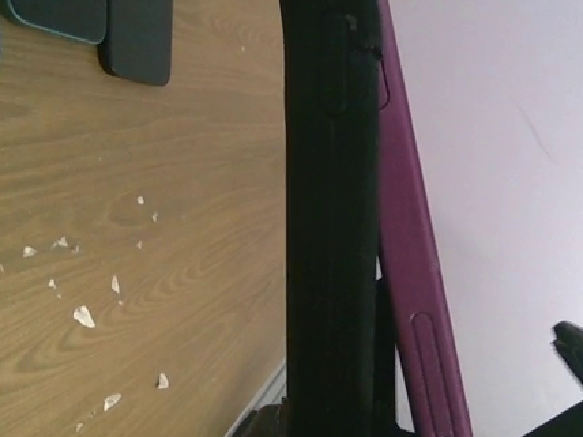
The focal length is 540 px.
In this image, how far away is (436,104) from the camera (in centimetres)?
69.9

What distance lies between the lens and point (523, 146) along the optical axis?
0.678 m

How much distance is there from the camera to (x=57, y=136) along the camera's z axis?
0.990 ft

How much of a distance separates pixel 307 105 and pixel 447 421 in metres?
0.067

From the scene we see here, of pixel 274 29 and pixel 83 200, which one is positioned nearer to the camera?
pixel 83 200

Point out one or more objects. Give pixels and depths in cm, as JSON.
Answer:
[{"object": "phone", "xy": [416, 308], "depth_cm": 9.5}, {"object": "black case", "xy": [328, 187], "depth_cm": 6.5}]

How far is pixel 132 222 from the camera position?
0.374 metres

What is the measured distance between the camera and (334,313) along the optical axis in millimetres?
67

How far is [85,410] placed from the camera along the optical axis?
0.336 metres

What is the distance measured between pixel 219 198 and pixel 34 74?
24.0 cm

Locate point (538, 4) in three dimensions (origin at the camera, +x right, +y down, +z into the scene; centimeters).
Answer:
(30.1, -26.0, 64.3)

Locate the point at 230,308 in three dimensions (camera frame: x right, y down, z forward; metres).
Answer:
(-0.062, 0.093, 0.551)

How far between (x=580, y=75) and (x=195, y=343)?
55.2 cm

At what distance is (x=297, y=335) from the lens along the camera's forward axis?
0.068 m

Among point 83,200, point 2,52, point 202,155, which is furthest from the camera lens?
point 202,155

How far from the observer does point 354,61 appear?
6.4cm

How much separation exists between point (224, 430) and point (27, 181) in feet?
1.210

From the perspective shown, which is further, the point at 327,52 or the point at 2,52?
the point at 2,52
